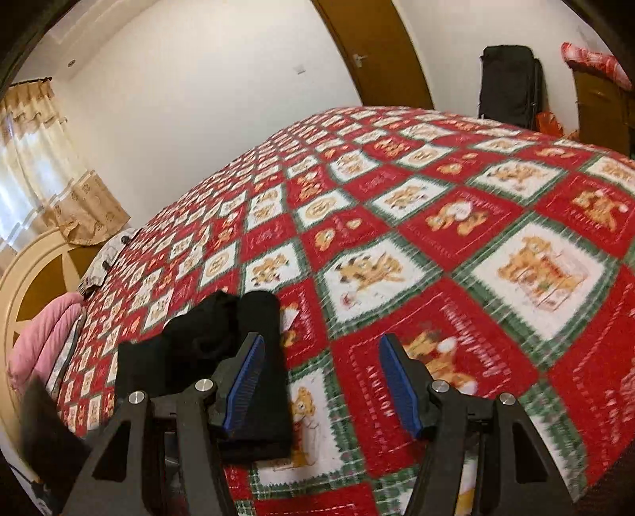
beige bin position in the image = Not in view.
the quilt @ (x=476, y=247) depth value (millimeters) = 153
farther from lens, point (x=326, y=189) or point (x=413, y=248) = point (x=326, y=189)
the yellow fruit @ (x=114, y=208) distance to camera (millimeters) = Not found.
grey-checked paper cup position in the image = No grey-checked paper cup in this image.
